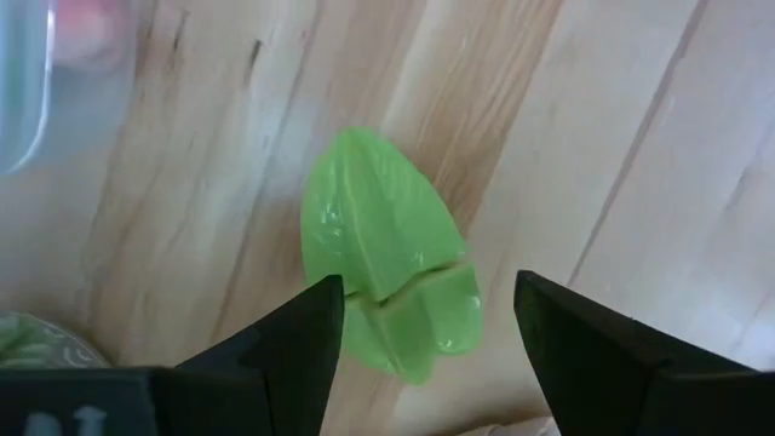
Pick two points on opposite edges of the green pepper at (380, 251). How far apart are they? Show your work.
Physical span: about 7.0 cm
Opposite edges: (323, 155), (443, 355)
Span in the image = sqrt((443 - 323)^2 + (355 - 155)^2) = 233 px
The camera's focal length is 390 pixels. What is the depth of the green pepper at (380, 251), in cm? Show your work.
Distance from the camera = focal length * physical span / span in the image = 390 * 7.0 / 233 = 11.7 cm
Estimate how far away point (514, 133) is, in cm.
14.0
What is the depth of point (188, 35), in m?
0.13
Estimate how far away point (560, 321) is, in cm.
8.1
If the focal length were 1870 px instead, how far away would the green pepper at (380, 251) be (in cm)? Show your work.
Distance from the camera = focal length * physical span / span in the image = 1870 * 7.0 / 233 = 56.2 cm
